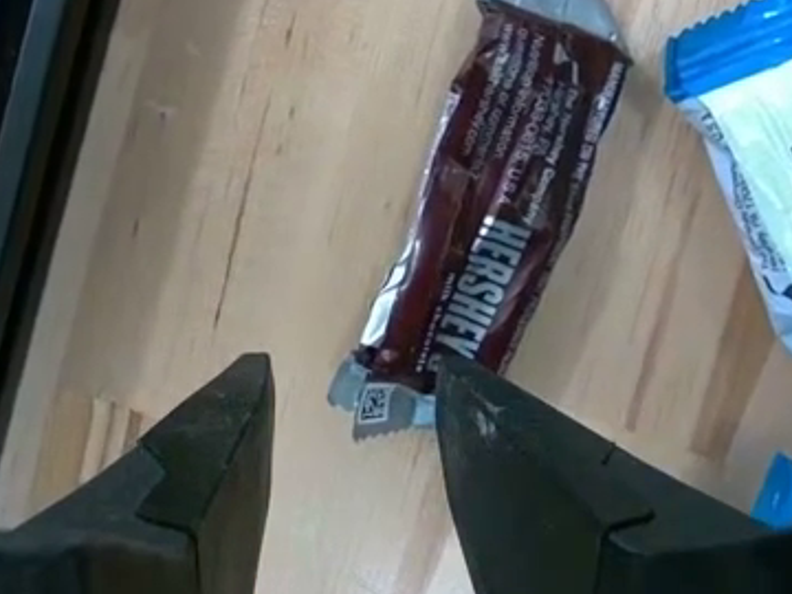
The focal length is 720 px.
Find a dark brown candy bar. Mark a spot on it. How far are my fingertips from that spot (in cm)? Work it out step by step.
Where the fingertips would meet: pixel (363, 392), depth ≈ 11.0 cm
Dark brown candy bar: pixel (535, 93), depth ≈ 12.1 cm
Forward = object depth - fingertip depth = 12.1 - 11.0 = 1.1 cm
Right of the fingertips ≈ 3.0 cm
Down from the fingertips ≈ -4.9 cm
Straight-line distance = √(forward² + right² + down²) = √(1.1² + 3.0² + (-4.9)²) = 5.8 cm
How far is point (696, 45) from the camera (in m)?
0.117
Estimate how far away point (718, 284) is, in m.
0.130
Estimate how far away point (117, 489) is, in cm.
6.5
